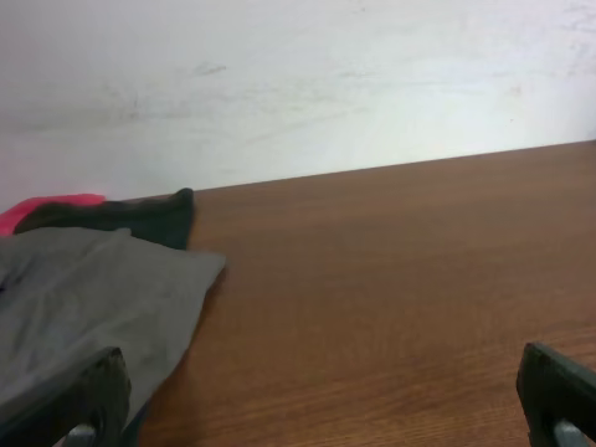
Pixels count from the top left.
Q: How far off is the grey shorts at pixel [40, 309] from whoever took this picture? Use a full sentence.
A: The z-distance from the camera to the grey shorts at pixel [40, 309] is 33.3 centimeters.
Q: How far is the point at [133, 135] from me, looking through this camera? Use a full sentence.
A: The point at [133, 135] is at a depth of 58.4 centimeters.
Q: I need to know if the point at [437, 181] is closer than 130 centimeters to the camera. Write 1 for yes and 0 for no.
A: 1
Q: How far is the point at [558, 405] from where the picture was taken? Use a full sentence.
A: The camera is separated from the point at [558, 405] by 7.6 centimeters.
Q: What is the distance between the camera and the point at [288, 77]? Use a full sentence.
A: The point at [288, 77] is at a depth of 56.0 centimeters.
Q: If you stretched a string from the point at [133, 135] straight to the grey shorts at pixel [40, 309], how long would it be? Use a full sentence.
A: The actual distance between the point at [133, 135] and the grey shorts at pixel [40, 309] is close to 31.7 centimeters.
